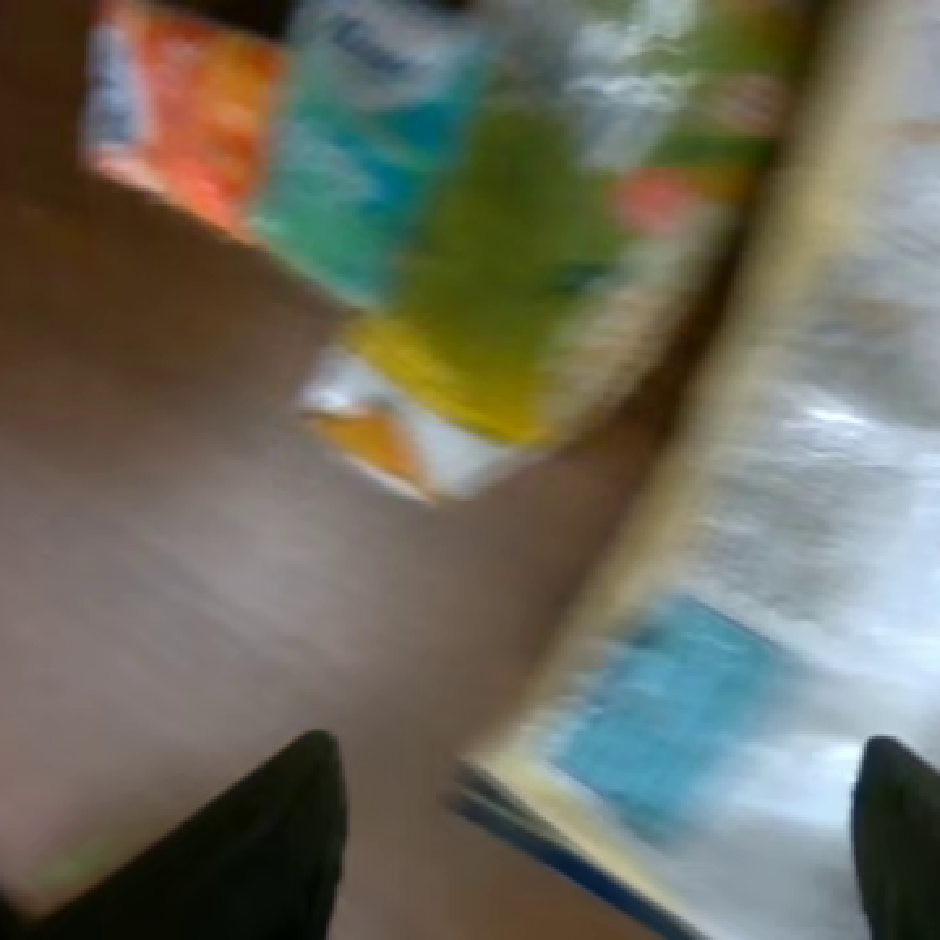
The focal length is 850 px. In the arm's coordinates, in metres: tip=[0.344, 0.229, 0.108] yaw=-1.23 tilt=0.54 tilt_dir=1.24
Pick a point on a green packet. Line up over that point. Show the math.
Green packet: at (385, 53)
Where the gripper would land: (809, 570)
Gap right in the image: about -0.097 m
Gap up in the image: about 0.120 m
Image right, in the arm's axes = (cos(yaw), sin(yaw)) = (cos(-1.23), sin(-1.23)) = (0.334, -0.942)
Image up, in the arm's axes = (-sin(yaw), cos(yaw)) = (0.942, 0.334)
Move = gap right * image right + gap up * image up = -0.097 * (0.334, -0.942) + 0.120 * (0.942, 0.334) = (0.081, 0.131) m
Target = tip + move = (0.344, 0.229) + (0.081, 0.131) = (0.425, 0.360) m
Length of the move = sqrt(0.081^2 + 0.131^2) = 0.154 m
Lined up before moving (within 0.02 m)? 0.154 >= 0.02, so no
